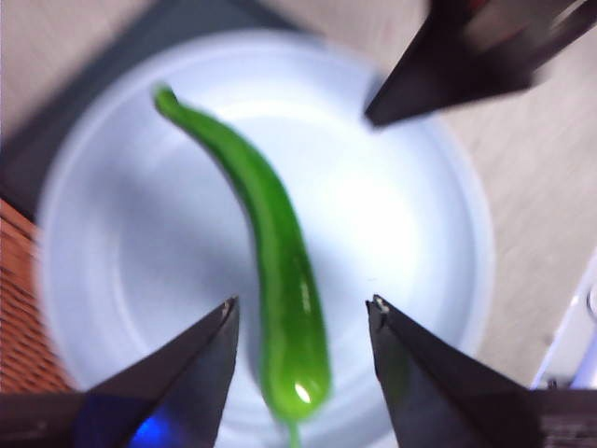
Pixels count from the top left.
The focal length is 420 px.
Q1. Could you estimate how far the spot at (96, 18) is from the camera? Answer in a sentence.
A1. I'd say 14.6 inches.

Q2. Estimate the distance from the camera to the spot at (184, 379). Answer in a sentence.
A2. The spot at (184, 379) sits about 3.4 inches away.

Q3. Can you tell how far the spot at (478, 60) is from the camera? Tell me briefly.
A3. 7.2 inches.

Q4. how far away is the spot at (196, 404) from the camera in this shot
Answer in a sentence.
A4. It's 3.7 inches away.

Q5. How far does the spot at (43, 65) lie from the point of view of this shot? Tell me briefly.
A5. About 14.0 inches from the camera.

Q6. How far away from the viewer does the spot at (432, 64) sit? Tell me briefly.
A6. Looks like 7.6 inches.

